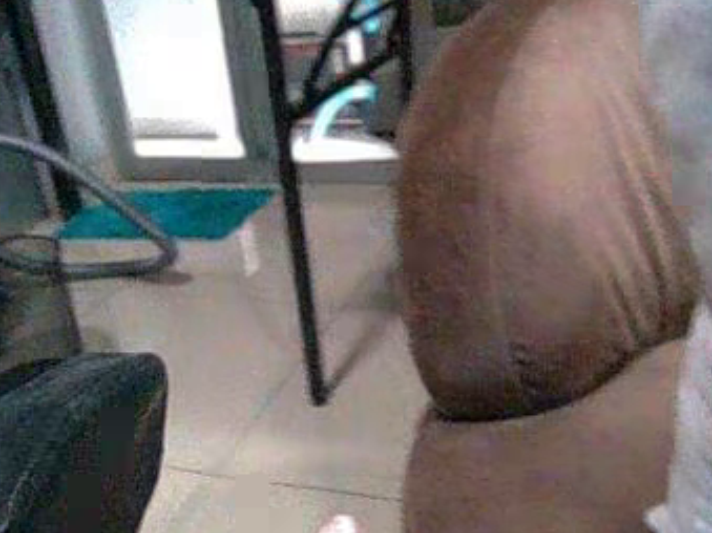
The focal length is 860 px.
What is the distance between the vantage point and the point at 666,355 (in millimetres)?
742

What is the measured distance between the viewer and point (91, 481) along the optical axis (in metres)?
0.076

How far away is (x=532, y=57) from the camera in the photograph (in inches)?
26.74

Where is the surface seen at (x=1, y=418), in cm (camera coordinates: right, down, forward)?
(-3.2, 1.4, 7.7)

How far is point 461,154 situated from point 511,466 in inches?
9.22

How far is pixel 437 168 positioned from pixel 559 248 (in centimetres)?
11.2

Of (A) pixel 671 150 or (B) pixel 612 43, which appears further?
(B) pixel 612 43

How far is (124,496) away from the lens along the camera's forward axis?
3.41 inches

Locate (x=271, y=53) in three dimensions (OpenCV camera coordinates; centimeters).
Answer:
(-11.1, -28.4, 116.3)

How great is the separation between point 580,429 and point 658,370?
0.124m

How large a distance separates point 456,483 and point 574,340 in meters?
0.151

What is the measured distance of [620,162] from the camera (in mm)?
699

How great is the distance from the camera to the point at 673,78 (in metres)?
0.361

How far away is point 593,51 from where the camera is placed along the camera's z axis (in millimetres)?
705

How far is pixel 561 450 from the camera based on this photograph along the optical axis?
24.28 inches

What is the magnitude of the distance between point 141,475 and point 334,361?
1400mm

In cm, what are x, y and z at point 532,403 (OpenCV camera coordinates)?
(14.1, 11.1, 66.9)

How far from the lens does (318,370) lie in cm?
135.8

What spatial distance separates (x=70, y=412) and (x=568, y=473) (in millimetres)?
558
